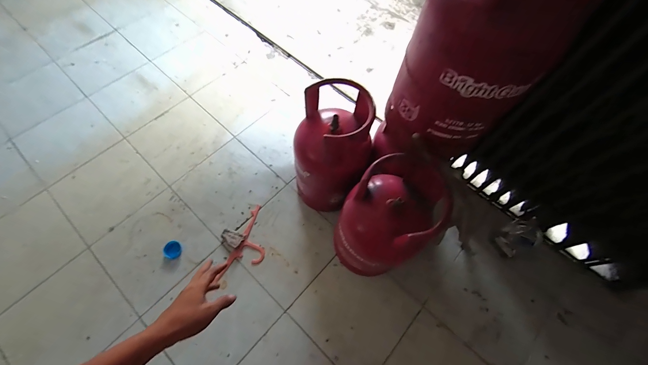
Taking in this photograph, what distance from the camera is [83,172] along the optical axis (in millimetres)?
1366

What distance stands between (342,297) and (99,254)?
1079 millimetres

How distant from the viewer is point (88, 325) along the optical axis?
3.611ft

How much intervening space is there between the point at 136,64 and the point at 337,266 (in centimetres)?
172.8

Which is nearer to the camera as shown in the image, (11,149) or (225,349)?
(225,349)

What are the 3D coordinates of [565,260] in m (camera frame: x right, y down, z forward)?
(1.116, 0.359, 1.267)

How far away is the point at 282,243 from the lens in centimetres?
124.7

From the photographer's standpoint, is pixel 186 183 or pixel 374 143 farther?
pixel 186 183

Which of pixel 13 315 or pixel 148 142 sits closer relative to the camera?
pixel 13 315

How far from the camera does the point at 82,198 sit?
1309 millimetres

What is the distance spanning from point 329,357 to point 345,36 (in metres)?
1.948

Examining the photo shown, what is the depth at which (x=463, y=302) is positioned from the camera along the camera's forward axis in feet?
3.804

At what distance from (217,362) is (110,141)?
48.06 inches

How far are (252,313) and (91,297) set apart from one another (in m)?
0.676

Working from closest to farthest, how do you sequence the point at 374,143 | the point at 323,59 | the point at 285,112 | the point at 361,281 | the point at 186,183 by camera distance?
the point at 374,143, the point at 361,281, the point at 186,183, the point at 285,112, the point at 323,59

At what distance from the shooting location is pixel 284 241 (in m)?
1.249

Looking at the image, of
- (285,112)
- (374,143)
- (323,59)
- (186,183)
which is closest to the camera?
(374,143)

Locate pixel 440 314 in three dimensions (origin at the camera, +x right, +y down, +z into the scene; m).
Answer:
(0.479, 0.540, 1.124)

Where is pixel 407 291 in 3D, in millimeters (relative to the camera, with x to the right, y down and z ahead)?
(356, 465, 1173)

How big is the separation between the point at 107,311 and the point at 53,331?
7.37 inches

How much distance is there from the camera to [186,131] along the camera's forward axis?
4.926 feet

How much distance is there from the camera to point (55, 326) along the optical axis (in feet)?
3.552

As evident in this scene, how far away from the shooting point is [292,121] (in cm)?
152.3
